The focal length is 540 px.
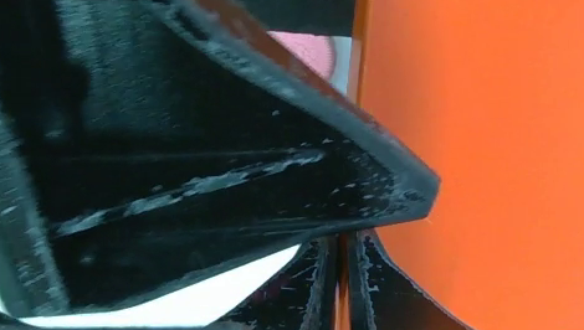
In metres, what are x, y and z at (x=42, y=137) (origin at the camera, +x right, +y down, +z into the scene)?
(-0.037, -0.004, 0.086)

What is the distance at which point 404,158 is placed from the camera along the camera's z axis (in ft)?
0.360

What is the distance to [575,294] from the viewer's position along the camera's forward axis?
0.624ft

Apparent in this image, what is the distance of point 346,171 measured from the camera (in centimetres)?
10.8

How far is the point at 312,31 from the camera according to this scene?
186 millimetres

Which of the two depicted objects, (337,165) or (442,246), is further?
(442,246)

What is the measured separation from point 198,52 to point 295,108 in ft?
0.064

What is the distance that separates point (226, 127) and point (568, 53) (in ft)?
0.428

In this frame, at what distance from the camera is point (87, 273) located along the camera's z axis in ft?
0.334

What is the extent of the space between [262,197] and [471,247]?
10.0 centimetres

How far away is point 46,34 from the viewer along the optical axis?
0.257 ft

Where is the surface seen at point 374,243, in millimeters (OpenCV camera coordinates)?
(18, 17, 117)

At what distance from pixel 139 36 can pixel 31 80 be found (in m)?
0.016

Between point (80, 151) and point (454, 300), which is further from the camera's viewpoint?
point (454, 300)

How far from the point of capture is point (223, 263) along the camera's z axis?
11.0cm

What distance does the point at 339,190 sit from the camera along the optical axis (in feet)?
0.366

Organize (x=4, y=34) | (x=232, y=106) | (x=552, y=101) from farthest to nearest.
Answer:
(x=552, y=101), (x=232, y=106), (x=4, y=34)

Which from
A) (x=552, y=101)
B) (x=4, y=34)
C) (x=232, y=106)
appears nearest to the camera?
(x=4, y=34)

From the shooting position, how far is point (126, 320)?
0.388 m

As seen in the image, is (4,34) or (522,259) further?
(522,259)

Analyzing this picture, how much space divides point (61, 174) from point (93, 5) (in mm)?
29

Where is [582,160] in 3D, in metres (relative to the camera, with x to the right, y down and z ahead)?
(0.103, -0.001, 0.179)

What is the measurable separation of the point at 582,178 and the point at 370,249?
110 mm
